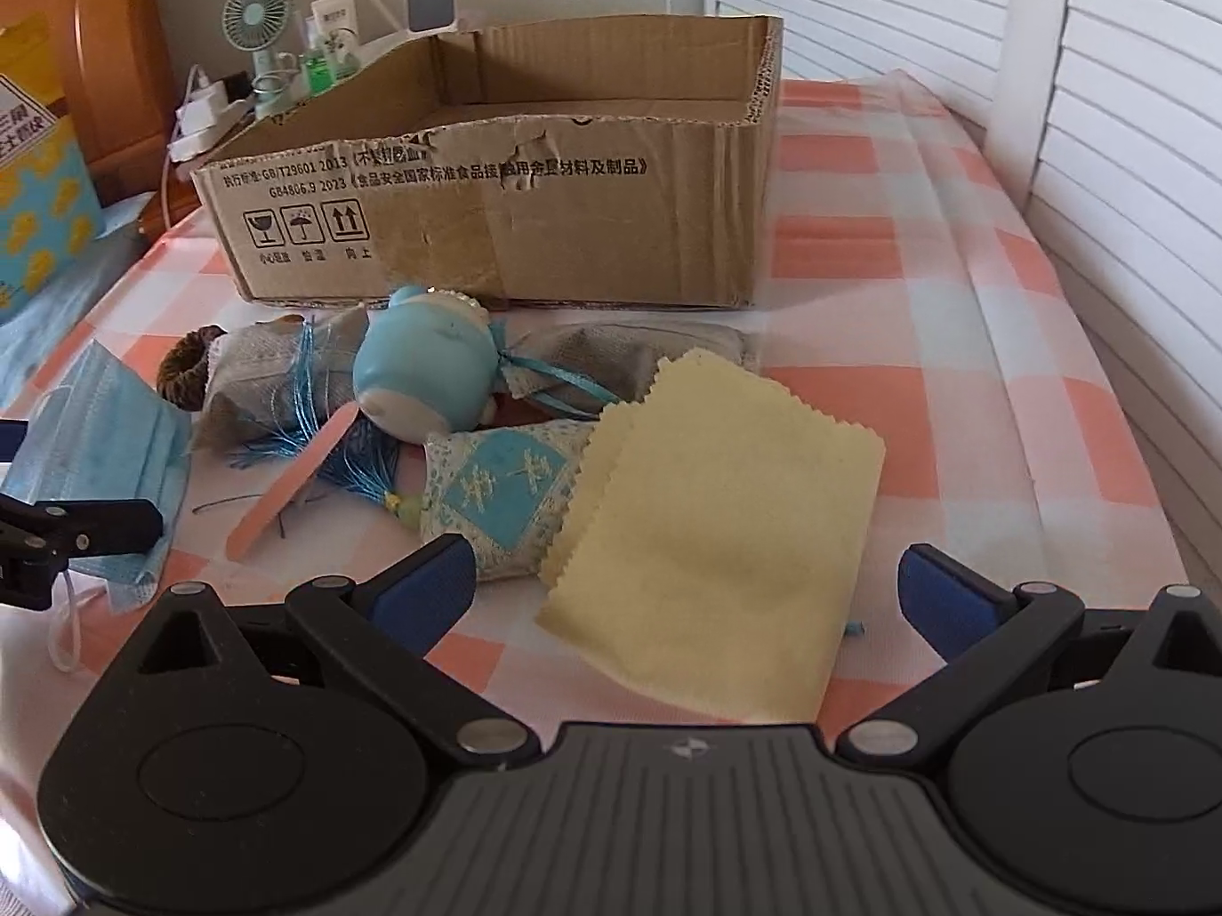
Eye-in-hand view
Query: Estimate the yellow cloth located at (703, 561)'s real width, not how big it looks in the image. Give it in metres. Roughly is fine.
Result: 0.07 m
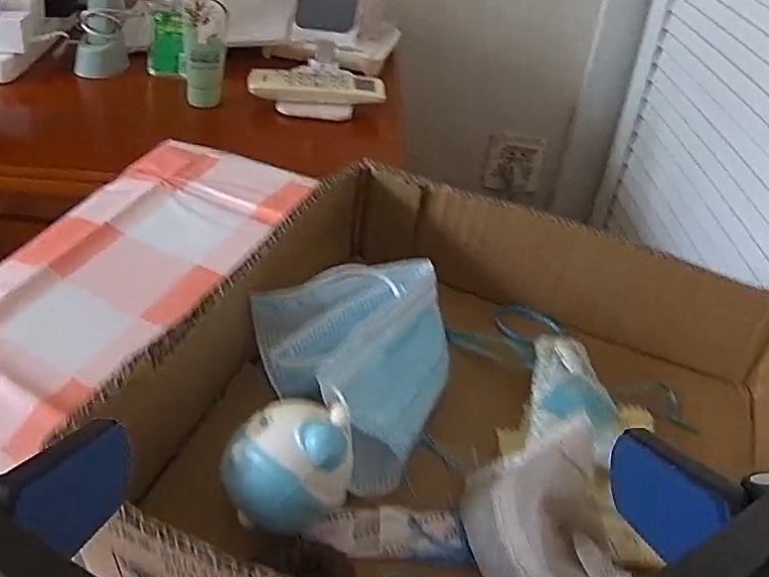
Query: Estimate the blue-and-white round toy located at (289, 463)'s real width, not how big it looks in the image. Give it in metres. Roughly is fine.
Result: 0.04 m
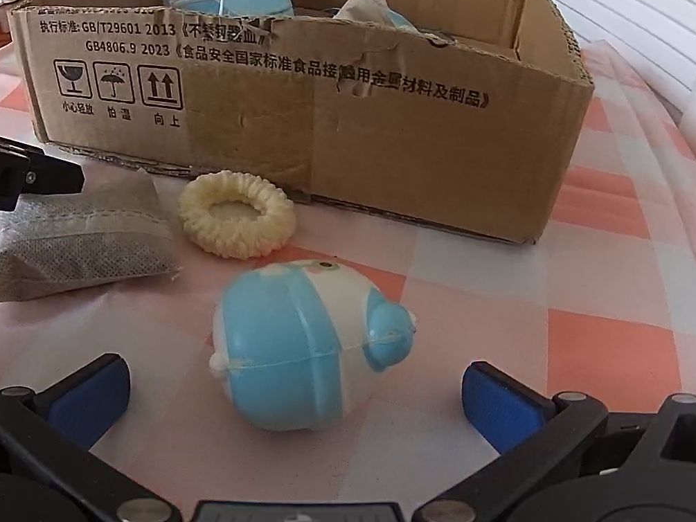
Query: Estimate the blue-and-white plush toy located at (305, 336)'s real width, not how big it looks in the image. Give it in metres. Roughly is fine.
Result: 0.04 m
